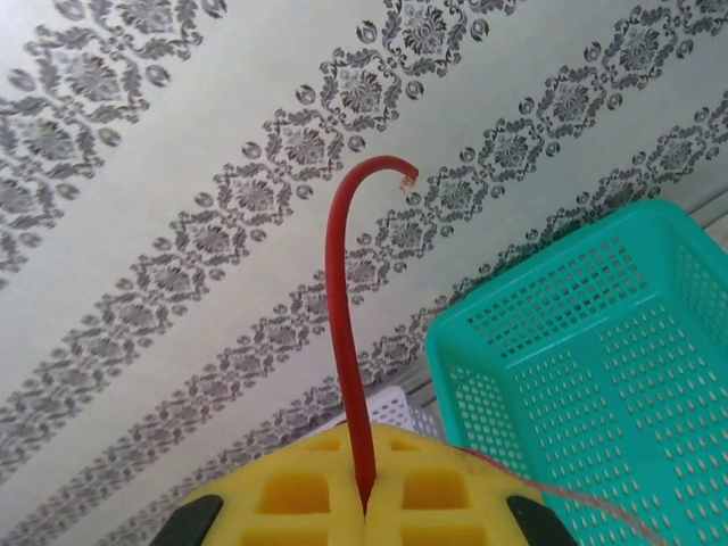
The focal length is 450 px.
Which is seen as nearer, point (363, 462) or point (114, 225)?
point (363, 462)

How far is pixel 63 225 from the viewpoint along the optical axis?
354 millimetres

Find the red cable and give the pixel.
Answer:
[339,286]

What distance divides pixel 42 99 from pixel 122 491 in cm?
58.0

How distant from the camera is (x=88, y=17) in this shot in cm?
26.7

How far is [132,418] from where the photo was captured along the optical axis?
1.769 ft

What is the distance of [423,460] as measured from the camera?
2.92 inches

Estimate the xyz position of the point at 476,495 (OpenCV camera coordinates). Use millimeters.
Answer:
(16, 31, 64)

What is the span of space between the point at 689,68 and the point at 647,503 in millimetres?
367

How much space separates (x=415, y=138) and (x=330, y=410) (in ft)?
1.280

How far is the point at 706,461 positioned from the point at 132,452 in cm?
63.4

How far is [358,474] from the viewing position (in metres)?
0.070

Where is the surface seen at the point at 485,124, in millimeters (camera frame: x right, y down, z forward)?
(100, -127, 368)

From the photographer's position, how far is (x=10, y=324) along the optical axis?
410 millimetres

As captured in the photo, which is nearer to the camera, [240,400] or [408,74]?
[408,74]

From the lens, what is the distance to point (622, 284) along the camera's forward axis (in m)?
0.443

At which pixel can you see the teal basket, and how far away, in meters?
[569,377], 0.466 meters

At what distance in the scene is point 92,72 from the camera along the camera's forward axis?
0.287 metres

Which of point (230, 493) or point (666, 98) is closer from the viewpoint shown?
point (230, 493)
